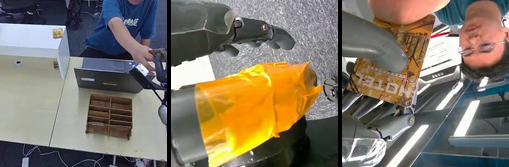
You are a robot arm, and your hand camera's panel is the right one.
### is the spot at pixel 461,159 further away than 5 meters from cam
No.

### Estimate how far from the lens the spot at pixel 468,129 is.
Roughly 2.82 meters.

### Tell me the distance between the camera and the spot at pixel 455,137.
Roughly 2.53 meters.

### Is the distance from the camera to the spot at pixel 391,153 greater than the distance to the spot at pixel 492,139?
Yes.

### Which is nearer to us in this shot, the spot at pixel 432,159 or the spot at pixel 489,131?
The spot at pixel 432,159.

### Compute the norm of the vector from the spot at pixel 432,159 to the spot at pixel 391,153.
Roughly 1.01 meters.

